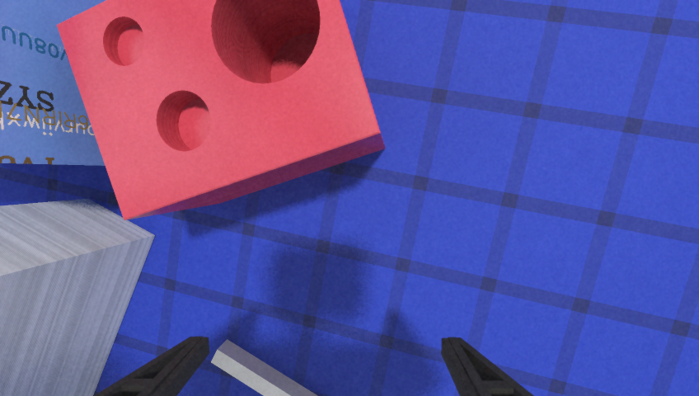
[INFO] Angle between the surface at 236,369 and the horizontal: 0 deg
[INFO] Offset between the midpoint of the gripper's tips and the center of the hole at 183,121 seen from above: 9 cm
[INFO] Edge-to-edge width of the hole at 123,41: 2 cm
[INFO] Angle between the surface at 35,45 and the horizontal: 90 deg
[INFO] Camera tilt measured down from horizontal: 80 deg
